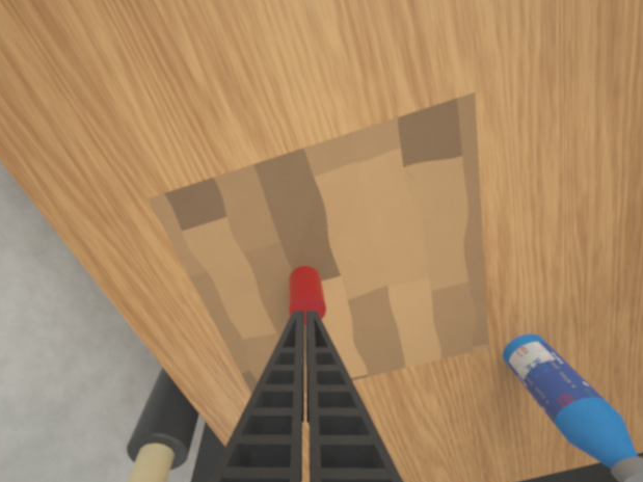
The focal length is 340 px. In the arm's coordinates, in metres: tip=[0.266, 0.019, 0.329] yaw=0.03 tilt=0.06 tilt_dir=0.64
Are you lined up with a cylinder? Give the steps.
Cylinder: pixel (306, 291)
Going straight down, the gripper lands at: (294, 182)
Offset right in the image ≈ 0.009 m
Offset up in the image ≈ -0.096 m
Image right, in the arm's axes = (cos(yaw), sin(yaw)) = (cos(0.03), sin(0.03)) = (1.000, 0.030)
Image up, in the arm's axes = (-sin(yaw), cos(yaw)) = (-0.030, 1.000)
Move = offset right × image right + offset up × image up = 0.009 × (1.000, 0.030) + (-0.096) × (-0.030, 1.000) = (0.012, -0.096) m
Goal = tip + move = (0.266, 0.019) + (0.012, -0.096) = (0.278, -0.077) m
Distance to move = √(0.012² + (-0.096)²) = 0.097 m
Lined up (within 0.02 m)? 0.097 ≥ 0.02, so no
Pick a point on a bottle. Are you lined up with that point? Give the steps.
Bottle: pixel (578, 409)
Going straight down, the gripper lands at: (294, 182)
Offset right in the image ≈ 0.286 m
Offset up in the image ≈ -0.215 m
Image right, in the arm's axes = (cos(yaw), sin(yaw)) = (cos(0.03), sin(0.03)) = (1.000, 0.030)
Image up, in the arm's axes = (-sin(yaw), cos(yaw)) = (-0.030, 1.000)
Move = offset right × image right + offset up × image up = 0.286 × (1.000, 0.030) + (-0.215) × (-0.030, 1.000) = (0.292, -0.206) m
Goal = tip + move = (0.266, 0.019) + (0.292, -0.206) = (0.558, -0.187) m
Distance to move = √(0.292² + (-0.206)²) = 0.357 m
Lined up (within 0.02 m)? 0.357 ≥ 0.02, so no
